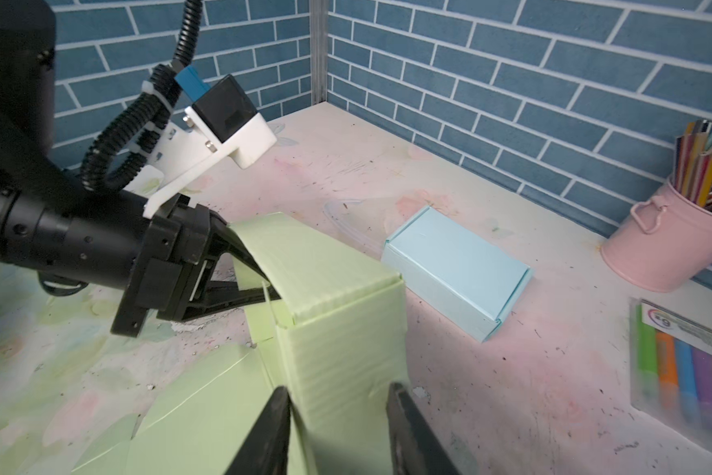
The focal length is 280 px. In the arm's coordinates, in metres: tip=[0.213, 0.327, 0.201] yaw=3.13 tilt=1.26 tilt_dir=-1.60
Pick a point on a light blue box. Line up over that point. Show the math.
Light blue box: pixel (457, 271)
Going straight down, the gripper lands at: (332, 399)
Gap right in the picture ≈ 0.155 m
Gap up in the picture ≈ 0.178 m
Picture right, in the arm's axes = (cos(yaw), sin(yaw)) = (cos(3.13), sin(3.13)) = (-1.000, 0.012)
Picture up, in the arm's axes = (-sin(yaw), cos(yaw)) = (-0.012, -1.000)
Move = gap right * picture right + gap up * picture up = 0.155 * (-1.000, 0.012) + 0.178 * (-0.012, -1.000) = (-0.157, -0.176) m
Target = tip + move = (0.213, 0.327) + (-0.157, -0.176) = (0.056, 0.151) m
Distance to move = sqrt((-0.157)^2 + (-0.176)^2) = 0.236 m
Lined up before the move (within 0.02 m)? 0.236 >= 0.02, so no
